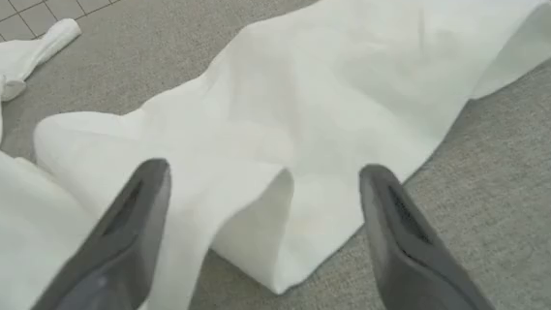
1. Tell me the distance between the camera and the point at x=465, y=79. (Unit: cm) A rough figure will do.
~15 centimetres
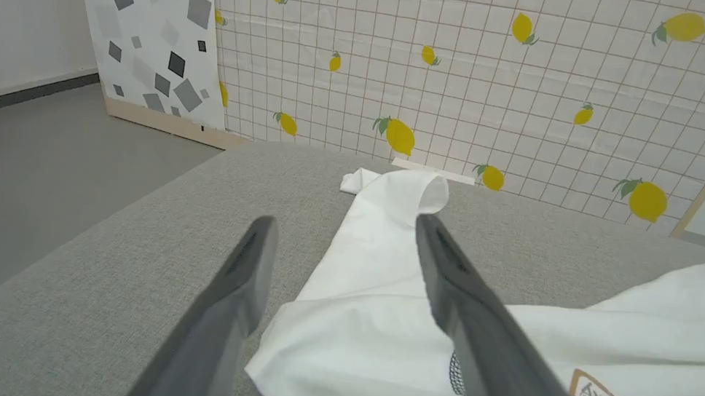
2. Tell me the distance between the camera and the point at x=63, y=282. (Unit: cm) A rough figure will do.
~24 centimetres
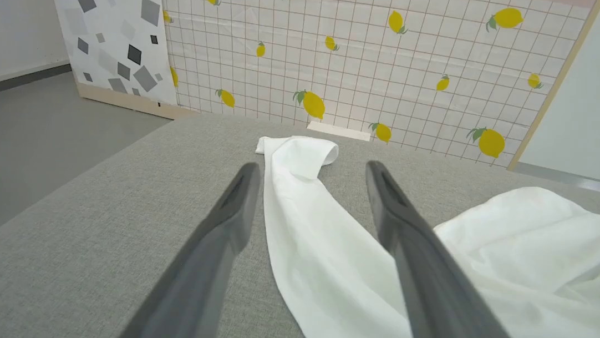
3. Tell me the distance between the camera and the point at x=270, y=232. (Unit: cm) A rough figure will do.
~25 centimetres
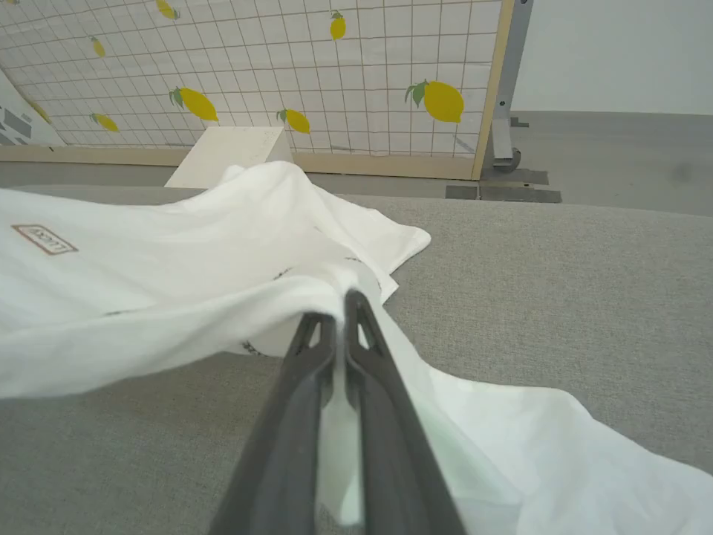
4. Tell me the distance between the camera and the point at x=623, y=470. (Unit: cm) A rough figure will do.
~20 centimetres
